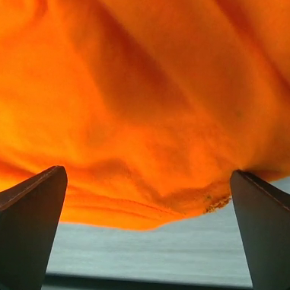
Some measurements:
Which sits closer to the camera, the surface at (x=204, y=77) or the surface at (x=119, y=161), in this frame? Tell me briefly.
The surface at (x=204, y=77) is closer.
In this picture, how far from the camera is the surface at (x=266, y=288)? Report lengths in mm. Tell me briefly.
106 mm from the camera.
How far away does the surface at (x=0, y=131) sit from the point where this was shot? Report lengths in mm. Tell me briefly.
Maybe 179 mm.
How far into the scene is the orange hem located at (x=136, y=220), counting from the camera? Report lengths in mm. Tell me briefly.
I'd estimate 187 mm.
